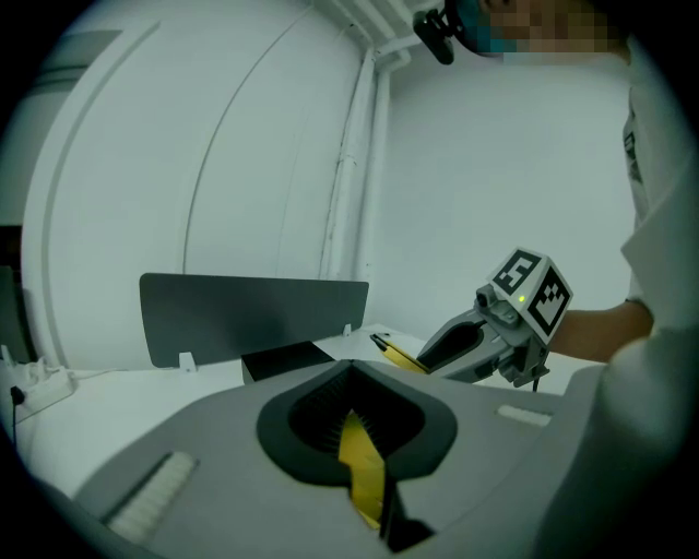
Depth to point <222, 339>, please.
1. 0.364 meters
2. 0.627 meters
1
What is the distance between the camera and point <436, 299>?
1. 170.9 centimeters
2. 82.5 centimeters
2
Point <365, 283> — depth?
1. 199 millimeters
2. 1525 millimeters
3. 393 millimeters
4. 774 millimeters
4
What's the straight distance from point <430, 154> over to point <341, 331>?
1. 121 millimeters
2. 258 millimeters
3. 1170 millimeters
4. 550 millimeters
3
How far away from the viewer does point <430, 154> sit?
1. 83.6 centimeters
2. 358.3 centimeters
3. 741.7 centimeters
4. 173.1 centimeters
1
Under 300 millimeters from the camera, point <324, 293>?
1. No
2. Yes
1
